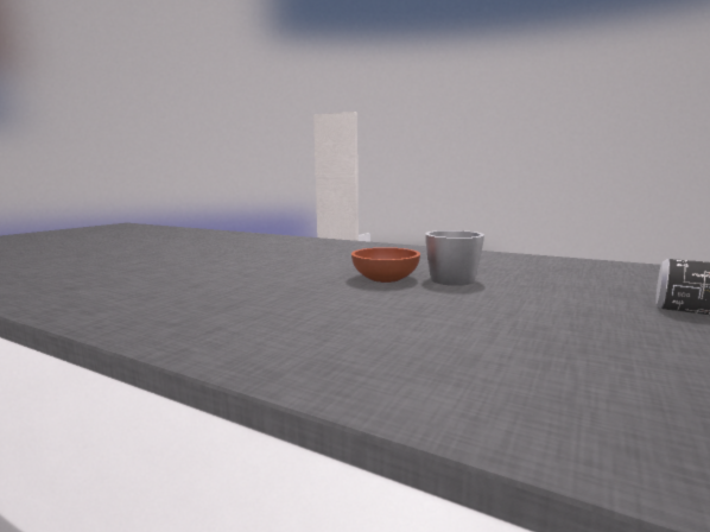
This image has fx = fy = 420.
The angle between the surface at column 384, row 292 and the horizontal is 0°.
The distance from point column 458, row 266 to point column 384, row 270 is 9.5 cm.
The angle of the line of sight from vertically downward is 78°.
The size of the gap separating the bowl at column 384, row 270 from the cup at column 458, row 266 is 0.9 cm.
